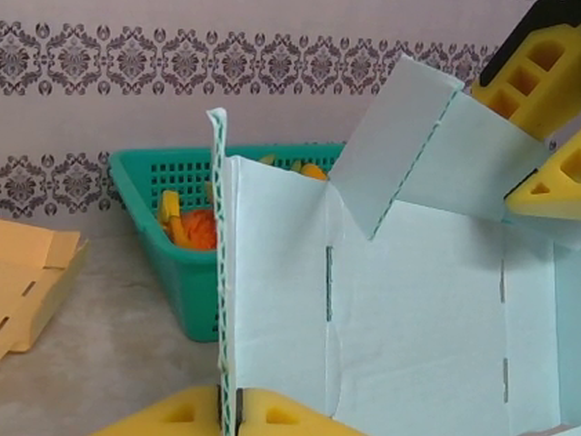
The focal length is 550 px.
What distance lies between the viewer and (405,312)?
0.604 ft

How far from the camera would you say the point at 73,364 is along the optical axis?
41.0 cm

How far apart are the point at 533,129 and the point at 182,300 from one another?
0.295m

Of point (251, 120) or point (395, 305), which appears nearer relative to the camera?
point (395, 305)

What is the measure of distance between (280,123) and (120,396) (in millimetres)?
400

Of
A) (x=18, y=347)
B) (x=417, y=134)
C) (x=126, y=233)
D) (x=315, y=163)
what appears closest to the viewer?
(x=417, y=134)

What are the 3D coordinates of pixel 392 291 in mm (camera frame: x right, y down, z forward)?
(32, 24, 178)

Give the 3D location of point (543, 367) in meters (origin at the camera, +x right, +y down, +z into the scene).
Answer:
(0.118, 0.071, 0.269)

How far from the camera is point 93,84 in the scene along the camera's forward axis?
1.792 feet

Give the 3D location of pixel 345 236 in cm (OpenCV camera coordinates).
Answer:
(1.5, 0.5, 15.7)

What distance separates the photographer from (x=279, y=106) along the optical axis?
67.1cm

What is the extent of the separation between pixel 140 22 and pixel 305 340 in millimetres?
498

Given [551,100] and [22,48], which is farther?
[22,48]

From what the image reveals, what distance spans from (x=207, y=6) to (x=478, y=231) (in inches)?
17.79

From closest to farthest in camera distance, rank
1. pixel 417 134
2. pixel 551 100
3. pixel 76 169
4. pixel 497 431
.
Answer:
pixel 417 134, pixel 551 100, pixel 497 431, pixel 76 169

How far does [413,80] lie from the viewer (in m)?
0.132

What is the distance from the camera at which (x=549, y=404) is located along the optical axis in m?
0.274

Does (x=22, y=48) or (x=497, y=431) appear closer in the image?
(x=497, y=431)

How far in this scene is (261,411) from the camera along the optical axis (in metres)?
0.082

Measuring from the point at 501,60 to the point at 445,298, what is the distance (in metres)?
0.096

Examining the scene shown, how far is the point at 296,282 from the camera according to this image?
133 mm

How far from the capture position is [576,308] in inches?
10.69
